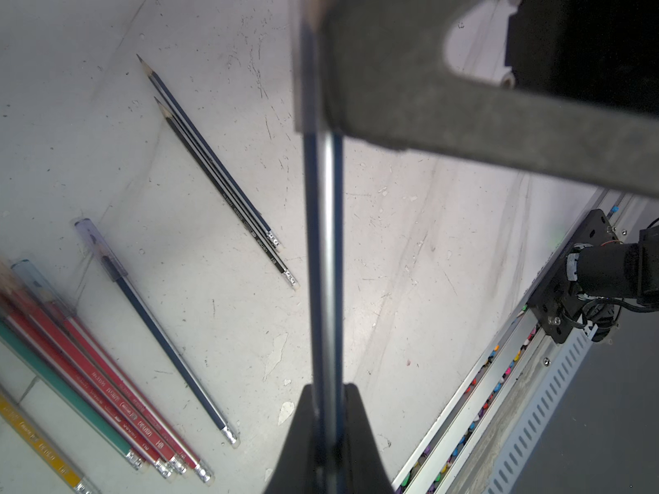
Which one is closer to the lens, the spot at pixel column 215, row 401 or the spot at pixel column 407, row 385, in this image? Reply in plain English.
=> It looks like the spot at pixel column 215, row 401 is nearer.
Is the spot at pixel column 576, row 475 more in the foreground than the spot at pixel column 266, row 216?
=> nope
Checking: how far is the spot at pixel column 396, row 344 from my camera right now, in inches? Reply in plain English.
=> Roughly 11.2 inches.
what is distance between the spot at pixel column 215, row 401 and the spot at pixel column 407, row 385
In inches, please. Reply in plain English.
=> I get 7.2 inches.
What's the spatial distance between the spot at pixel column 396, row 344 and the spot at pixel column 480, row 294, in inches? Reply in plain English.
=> 5.0 inches
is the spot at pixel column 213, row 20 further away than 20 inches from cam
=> nope
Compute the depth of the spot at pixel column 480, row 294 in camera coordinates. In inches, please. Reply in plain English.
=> Approximately 12.9 inches.
